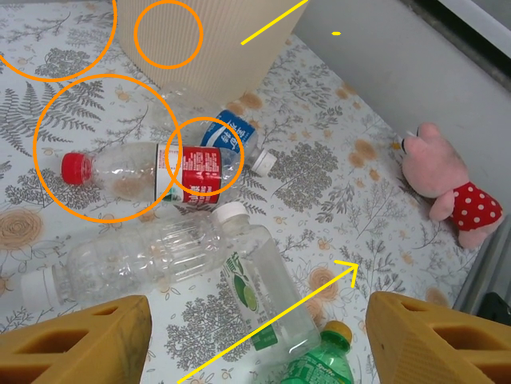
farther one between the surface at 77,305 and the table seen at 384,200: the table seen at 384,200
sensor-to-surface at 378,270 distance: 421 mm
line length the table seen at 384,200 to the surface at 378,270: 131 mm
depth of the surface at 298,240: 399 mm
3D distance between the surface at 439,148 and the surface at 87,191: 504 mm
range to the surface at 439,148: 496 mm
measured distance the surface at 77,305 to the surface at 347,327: 261 mm
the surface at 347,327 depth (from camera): 327 mm
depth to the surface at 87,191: 331 mm
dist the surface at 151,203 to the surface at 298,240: 185 mm
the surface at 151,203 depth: 352 mm
